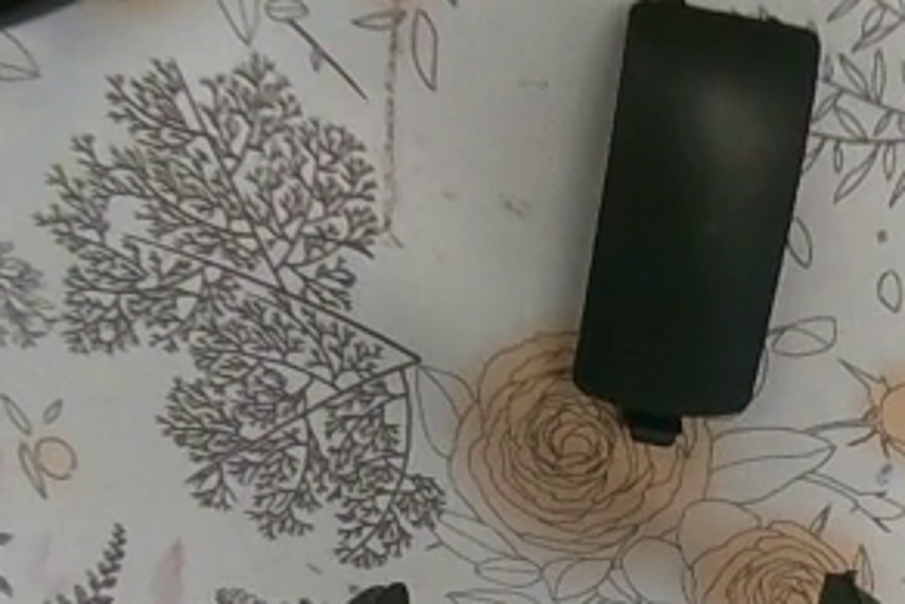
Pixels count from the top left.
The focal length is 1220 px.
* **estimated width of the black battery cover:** 1.0 inches.
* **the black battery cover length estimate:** 2.4 inches.
